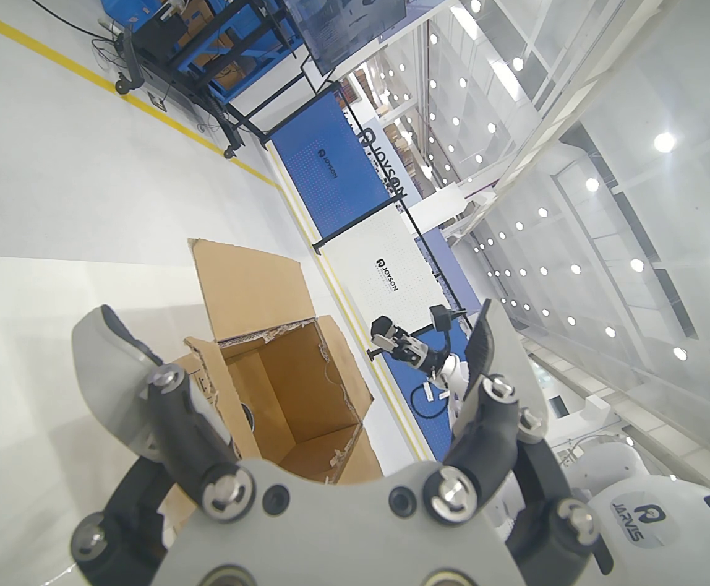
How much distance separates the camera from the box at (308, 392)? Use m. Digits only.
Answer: 0.61
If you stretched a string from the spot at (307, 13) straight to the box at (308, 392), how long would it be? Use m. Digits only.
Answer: 2.41
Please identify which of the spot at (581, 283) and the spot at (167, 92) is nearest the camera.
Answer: spot at (167, 92)
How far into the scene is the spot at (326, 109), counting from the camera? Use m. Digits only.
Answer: 3.27
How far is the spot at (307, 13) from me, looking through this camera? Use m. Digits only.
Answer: 1.85
